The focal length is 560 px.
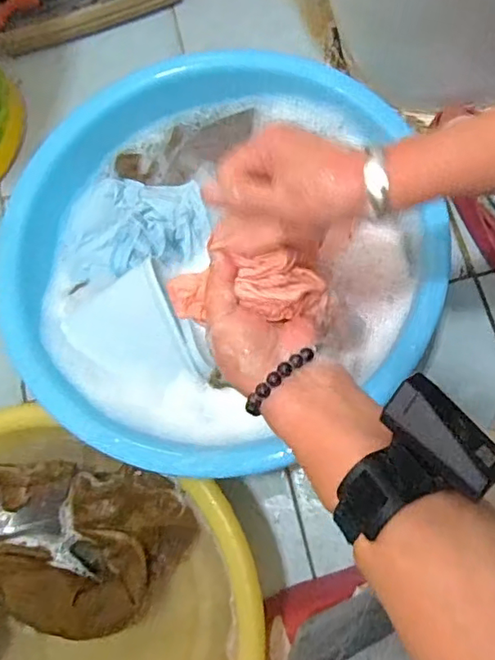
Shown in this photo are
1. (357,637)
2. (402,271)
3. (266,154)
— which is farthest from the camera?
(402,271)

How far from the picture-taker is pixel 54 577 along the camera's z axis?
0.593m

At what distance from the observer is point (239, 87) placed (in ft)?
2.074

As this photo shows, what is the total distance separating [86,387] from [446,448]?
0.385 m

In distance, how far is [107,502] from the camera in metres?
0.623

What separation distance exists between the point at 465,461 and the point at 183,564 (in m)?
0.465

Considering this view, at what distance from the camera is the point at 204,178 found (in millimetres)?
611

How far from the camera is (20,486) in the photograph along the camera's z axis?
2.117ft

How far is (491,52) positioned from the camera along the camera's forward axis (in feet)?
1.989

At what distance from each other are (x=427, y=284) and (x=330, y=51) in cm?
45.1

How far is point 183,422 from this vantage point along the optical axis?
57.1 cm

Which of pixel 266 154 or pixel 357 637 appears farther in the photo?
pixel 357 637

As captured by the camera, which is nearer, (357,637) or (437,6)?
(357,637)

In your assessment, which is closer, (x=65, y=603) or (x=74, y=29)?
(x=65, y=603)

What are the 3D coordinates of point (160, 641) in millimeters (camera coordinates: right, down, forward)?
(-84, 327, 641)

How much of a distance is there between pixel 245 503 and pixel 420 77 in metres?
0.568

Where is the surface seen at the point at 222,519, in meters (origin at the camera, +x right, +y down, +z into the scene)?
(-0.018, 0.182, 0.570)

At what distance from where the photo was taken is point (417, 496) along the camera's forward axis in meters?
0.300

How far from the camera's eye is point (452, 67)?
0.637 meters

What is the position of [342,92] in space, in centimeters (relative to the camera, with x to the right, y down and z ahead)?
(10.6, -26.1, 58.4)

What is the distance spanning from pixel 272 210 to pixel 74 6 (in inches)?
27.41

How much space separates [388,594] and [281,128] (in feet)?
0.901

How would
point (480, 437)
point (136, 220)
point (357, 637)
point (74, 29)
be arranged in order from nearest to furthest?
point (480, 437) → point (357, 637) → point (136, 220) → point (74, 29)
